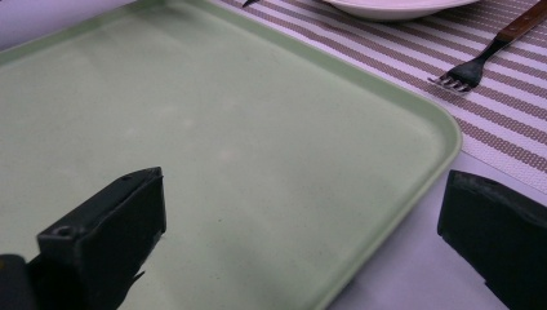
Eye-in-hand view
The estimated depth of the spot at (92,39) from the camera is 31 cm.
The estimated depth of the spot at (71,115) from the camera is 23 cm.
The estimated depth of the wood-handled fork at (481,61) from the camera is 22 cm.
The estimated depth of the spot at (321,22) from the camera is 29 cm.
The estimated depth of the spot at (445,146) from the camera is 17 cm.
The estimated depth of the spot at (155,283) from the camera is 14 cm.
